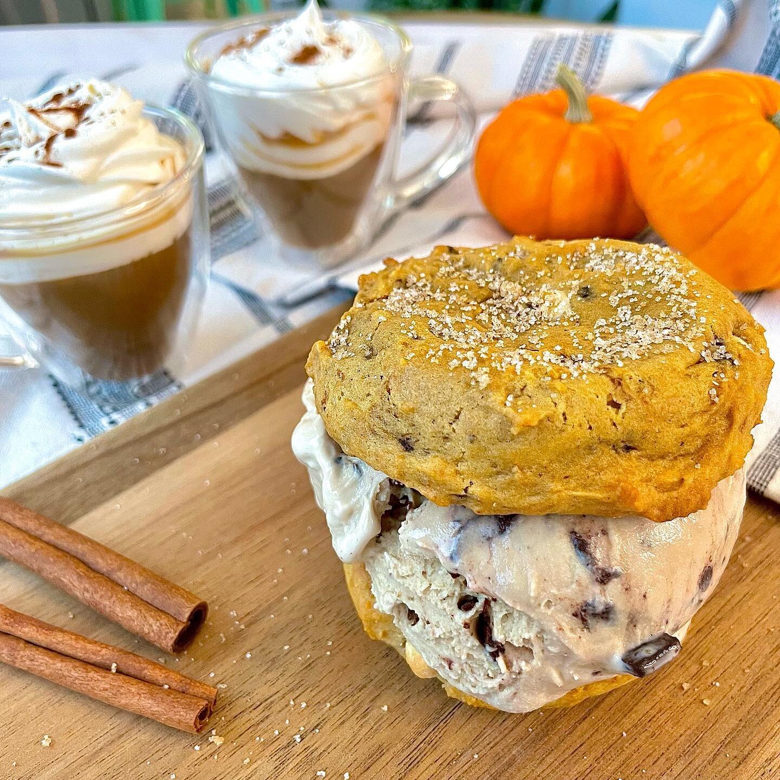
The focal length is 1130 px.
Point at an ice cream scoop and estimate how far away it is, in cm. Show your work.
Position in the image: (520, 578)
Edges: (333, 540), (695, 612)
Apparent size = √((695 − 333)² + (612 − 540)²) = 369 px
Physical size ≈ 7.2 cm
Distance = focal length × physical size / apparent size = 1130 × 7.2 / 369 = 22.0 cm
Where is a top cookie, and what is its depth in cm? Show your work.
Position in the image: (547, 378)
Edges: (306, 366), (765, 388)
Apparent size = √((765 − 306)² + (388 − 366)²) = 460 px
Physical size ≈ 8.7 cm
Distance = focal length × physical size / apparent size = 1130 × 8.7 / 460 = 21.4 cm
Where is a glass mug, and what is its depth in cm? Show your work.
Position in the image: (295, 159)
Edges: (201, 98), (452, 173)
Apparent size = √((452 − 201)² + (173 − 98)²) = 262 px
Physical size ≈ 8.5 cm
Distance = focal length × physical size / apparent size = 1130 × 8.5 / 262 = 36.7 cm
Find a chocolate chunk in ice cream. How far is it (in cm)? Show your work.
Position in the image: (487, 632)
Edges: (482, 603), (494, 660)
Apparent size = √((494 − 482)² + (660 − 603)²) = 58 px
Physical size ≈ 1.1 cm
Distance = focal length × physical size / apparent size = 1130 × 1.1 / 58 = 21.4 cm
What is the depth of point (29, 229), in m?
0.279
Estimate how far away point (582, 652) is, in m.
0.216
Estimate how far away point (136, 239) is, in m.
0.297
